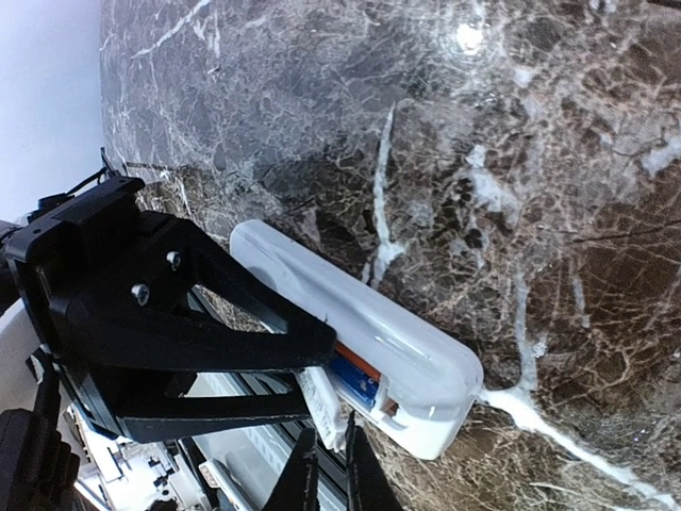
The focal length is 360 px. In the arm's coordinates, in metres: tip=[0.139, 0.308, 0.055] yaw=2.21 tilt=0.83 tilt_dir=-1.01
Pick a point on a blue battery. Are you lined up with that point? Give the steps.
Blue battery: at (360, 383)
Spot straight below the gripper: (388, 400)
Gap right in the picture: about -0.011 m
Gap up in the picture: about 0.001 m
Picture right, in the arm's axes = (cos(yaw), sin(yaw)) = (cos(2.21), sin(2.21)) = (-0.597, 0.803)
Picture up, in the arm's axes = (-sin(yaw), cos(yaw)) = (-0.803, -0.597)
Move = gap right * picture right + gap up * picture up = -0.011 * (-0.597, 0.803) + 0.001 * (-0.803, -0.597) = (0.006, -0.009) m
Goal = tip + move = (0.139, 0.308) + (0.006, -0.009) = (0.145, 0.299) m
Distance to move = sqrt(0.006^2 + (-0.009)^2) = 0.011 m
Lined up (within 0.02 m)? 0.011 < 0.02, so yes
